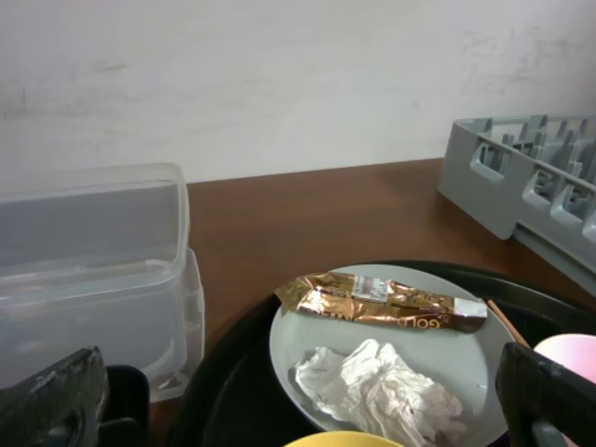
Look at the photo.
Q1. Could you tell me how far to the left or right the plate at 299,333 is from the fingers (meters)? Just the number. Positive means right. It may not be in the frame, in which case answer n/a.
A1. -0.004

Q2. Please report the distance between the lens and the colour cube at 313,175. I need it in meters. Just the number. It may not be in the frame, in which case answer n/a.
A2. n/a

